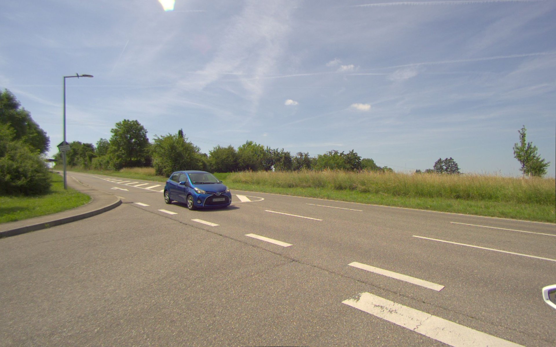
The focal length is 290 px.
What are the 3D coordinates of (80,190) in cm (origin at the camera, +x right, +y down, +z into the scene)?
(-1206, 84, 1717)

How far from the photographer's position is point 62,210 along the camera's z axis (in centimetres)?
951

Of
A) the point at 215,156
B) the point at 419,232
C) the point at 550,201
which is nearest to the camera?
the point at 419,232

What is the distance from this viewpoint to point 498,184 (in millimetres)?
13331

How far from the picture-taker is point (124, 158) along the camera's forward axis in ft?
211

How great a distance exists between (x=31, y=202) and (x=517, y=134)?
3294cm

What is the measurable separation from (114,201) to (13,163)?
6781 millimetres

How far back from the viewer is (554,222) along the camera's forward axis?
9100mm

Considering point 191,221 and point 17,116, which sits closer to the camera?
point 191,221

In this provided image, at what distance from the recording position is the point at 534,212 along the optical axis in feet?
34.0

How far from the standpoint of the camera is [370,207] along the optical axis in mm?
11954

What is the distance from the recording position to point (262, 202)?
42.4ft

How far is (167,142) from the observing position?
124ft

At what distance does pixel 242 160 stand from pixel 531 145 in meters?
34.4

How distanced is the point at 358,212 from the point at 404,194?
614cm

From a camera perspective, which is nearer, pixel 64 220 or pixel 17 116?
pixel 64 220

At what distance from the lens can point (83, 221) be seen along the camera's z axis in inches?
324

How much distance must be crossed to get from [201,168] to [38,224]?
1357 inches

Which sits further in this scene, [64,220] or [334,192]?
[334,192]

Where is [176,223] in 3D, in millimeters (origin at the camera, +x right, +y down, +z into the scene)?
(-2959, 1325, 8117)

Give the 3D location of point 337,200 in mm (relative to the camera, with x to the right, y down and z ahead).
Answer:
(3012, 1245, 14924)

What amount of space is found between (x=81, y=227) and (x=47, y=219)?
99 cm

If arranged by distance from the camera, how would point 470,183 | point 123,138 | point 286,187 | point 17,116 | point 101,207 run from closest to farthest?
point 101,207 < point 470,183 < point 286,187 < point 17,116 < point 123,138
